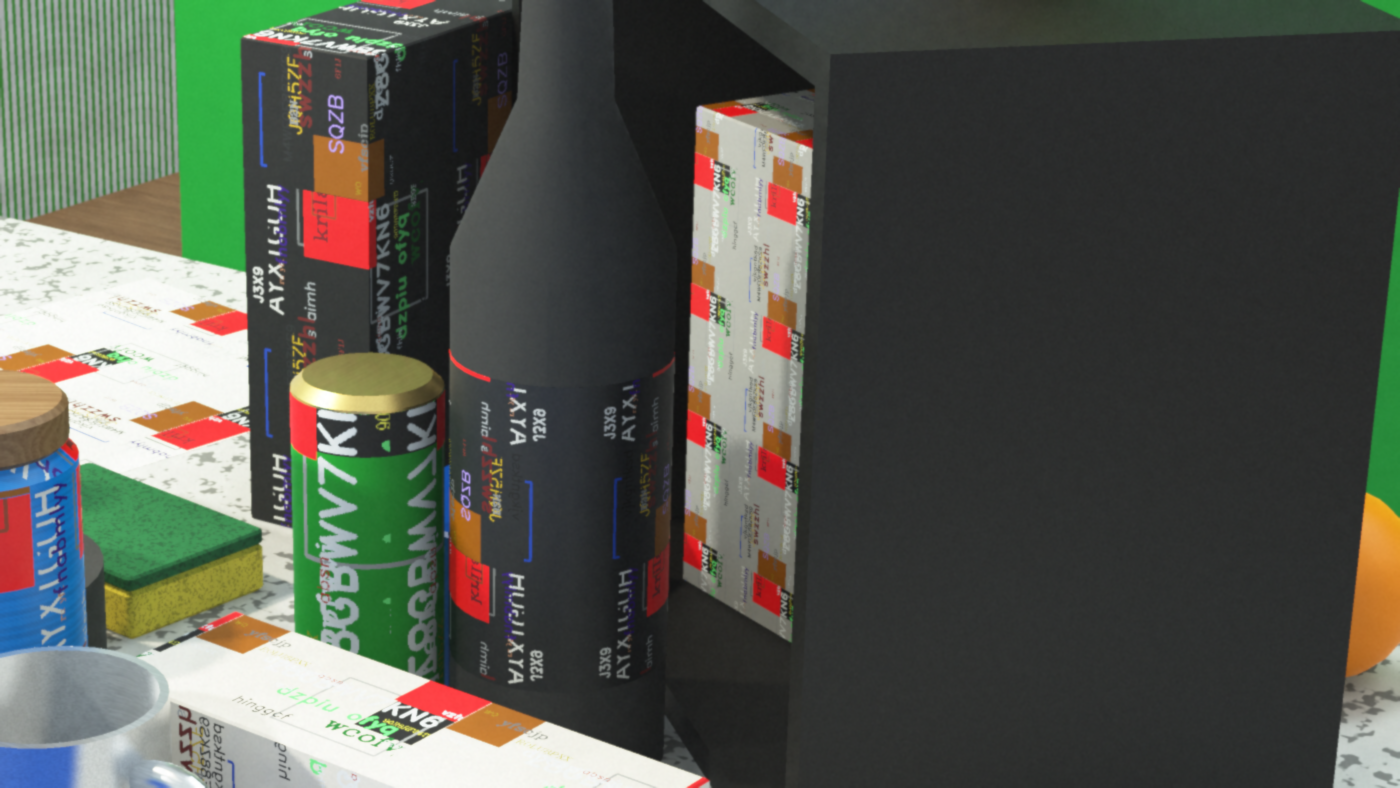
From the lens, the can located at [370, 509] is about 1.037 metres away.
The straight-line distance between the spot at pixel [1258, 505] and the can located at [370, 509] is 0.298 metres.
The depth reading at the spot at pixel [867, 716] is 0.956 metres.
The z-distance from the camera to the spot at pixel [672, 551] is 1.221 metres.
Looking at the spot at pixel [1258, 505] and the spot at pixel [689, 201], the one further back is the spot at pixel [689, 201].
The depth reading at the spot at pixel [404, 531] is 1.044 metres.
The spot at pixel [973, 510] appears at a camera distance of 0.942 metres.
